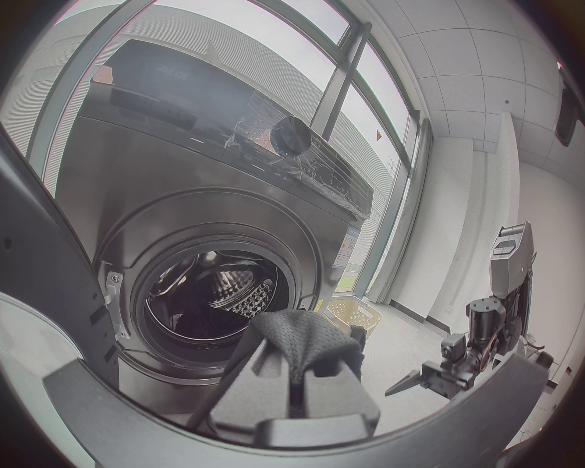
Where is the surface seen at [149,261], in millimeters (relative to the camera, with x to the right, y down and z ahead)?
(-191, 38, 166)

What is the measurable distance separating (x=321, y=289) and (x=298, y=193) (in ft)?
0.836

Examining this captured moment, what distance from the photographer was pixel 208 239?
0.205m

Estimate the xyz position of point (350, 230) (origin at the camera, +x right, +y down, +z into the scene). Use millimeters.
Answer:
(146, -7, 383)

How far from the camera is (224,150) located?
0.176 m

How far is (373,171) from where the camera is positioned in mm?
1463

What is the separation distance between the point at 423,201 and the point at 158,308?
9.002ft

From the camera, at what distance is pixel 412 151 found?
1806mm

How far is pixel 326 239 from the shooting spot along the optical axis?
0.339 metres

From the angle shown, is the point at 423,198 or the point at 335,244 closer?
the point at 335,244

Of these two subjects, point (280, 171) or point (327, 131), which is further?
point (327, 131)

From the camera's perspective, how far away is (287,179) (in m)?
0.238

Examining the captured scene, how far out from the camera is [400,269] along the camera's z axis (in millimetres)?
1910

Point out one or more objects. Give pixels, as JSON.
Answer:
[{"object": "dark mesh garment", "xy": [305, 338]}]

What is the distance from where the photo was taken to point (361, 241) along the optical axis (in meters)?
1.700

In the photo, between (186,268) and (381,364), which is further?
(381,364)

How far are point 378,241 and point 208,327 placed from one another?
193.6 cm

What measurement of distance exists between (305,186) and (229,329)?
41.7cm
